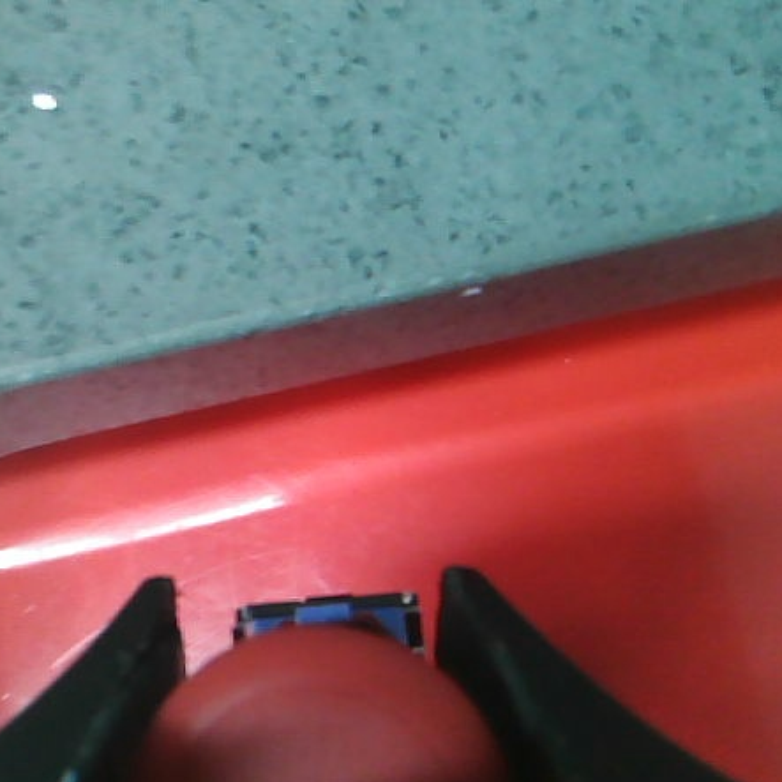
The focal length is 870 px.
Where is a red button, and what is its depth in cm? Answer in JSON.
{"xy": [322, 733], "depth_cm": 8.0}
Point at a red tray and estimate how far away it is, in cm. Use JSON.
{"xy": [662, 459], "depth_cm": 22.3}
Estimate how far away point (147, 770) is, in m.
0.085
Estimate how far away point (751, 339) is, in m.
0.228
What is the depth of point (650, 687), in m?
0.210
